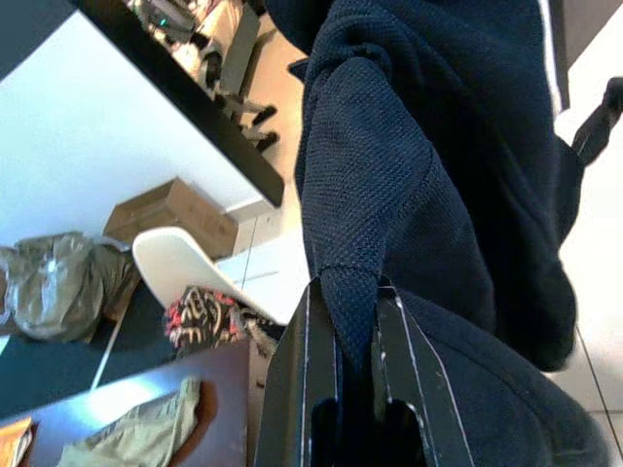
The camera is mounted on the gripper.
What's farther from the viewpoint: the spot at pixel (28, 445) or the spot at pixel (407, 416)?

spot at pixel (28, 445)

is the spot at pixel (308, 305) nearer to camera compared to the spot at pixel (536, 43)

Yep

Is the spot at pixel (343, 225) less than 19 centimeters out from the lens?

Yep

How long would a straight line from the spot at pixel (28, 445) to the spot at pixel (343, 225) be (cm)? Leave out the unit.

87.3

Is it the case that the spot at pixel (172, 389) is closer to the camera than the spot at pixel (510, 198)?

Nope

Report the point-to-point distance between the spot at pixel (407, 416) and the spot at pixel (308, 305). (in cm) Leave out the unit.

2.7

